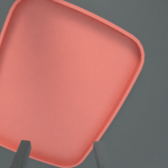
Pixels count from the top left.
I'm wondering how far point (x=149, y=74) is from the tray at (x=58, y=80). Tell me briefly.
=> It comes to 16 centimetres.
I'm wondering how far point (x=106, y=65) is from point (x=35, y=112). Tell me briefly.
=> It comes to 14 centimetres.
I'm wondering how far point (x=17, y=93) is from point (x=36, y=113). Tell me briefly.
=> It comes to 5 centimetres.
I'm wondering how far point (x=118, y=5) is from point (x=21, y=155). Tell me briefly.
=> It comes to 23 centimetres.
